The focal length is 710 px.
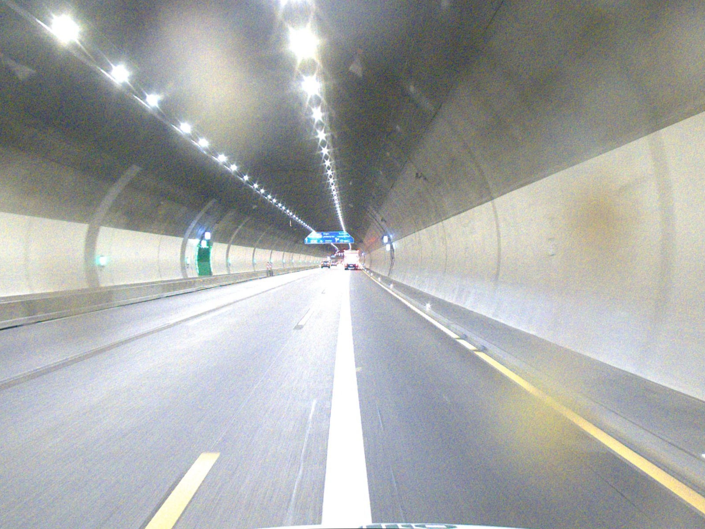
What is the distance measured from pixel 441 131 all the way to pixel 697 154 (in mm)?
12456

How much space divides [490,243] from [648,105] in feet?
37.1

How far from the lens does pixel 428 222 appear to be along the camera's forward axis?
3332cm

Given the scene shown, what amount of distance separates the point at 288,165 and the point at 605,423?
4682cm

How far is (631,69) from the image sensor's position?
900 centimetres

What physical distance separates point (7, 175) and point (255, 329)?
1407 centimetres

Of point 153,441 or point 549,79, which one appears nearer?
point 153,441

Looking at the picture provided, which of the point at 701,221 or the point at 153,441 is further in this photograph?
the point at 701,221

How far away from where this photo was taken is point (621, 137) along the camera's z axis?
10040mm

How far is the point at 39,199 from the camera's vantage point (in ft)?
93.5

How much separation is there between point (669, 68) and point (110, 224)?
33830 millimetres

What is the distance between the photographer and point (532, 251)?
1562 cm

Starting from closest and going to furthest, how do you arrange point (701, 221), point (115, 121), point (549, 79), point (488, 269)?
point (701, 221), point (549, 79), point (488, 269), point (115, 121)

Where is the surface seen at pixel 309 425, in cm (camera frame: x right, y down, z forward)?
(-41, 146, 681)

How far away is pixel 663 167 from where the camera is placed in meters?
8.98

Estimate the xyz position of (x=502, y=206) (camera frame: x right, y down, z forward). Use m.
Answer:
(3.83, -1.40, 18.13)

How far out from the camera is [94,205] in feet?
113

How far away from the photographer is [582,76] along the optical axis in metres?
10.3

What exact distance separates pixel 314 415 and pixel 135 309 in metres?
16.0

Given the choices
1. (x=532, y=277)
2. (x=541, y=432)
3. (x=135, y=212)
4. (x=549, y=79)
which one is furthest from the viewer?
(x=135, y=212)

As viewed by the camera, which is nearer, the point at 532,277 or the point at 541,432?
the point at 541,432

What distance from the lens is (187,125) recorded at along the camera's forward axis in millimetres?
33213

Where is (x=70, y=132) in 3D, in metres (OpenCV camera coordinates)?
(-10.48, -4.67, 26.54)
